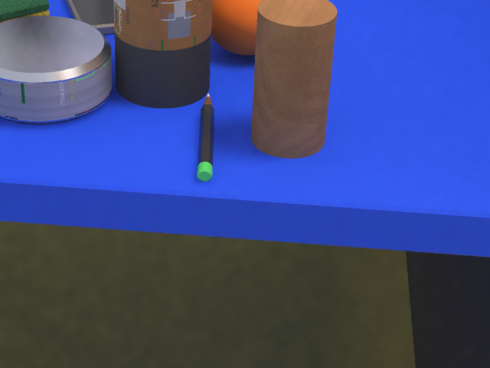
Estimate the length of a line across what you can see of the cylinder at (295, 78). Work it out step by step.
Real size ~ 4.3 cm
Endpoints: (254, 76), (330, 80)
Size in the image = sqrt((330 - 254)**2 + (80 - 76)**2) = 76 px
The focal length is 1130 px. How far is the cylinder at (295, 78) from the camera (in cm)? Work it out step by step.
Depth = focal length * real size / size in the image = 1130 * 4.3 / 76 = 63.9 cm
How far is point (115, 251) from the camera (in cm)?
211.5
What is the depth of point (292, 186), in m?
0.634
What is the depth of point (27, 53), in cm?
67.9
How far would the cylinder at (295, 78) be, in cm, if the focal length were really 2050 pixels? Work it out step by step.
Depth = focal length * real size / size in the image = 2050 * 4.3 / 76 = 116.0 cm
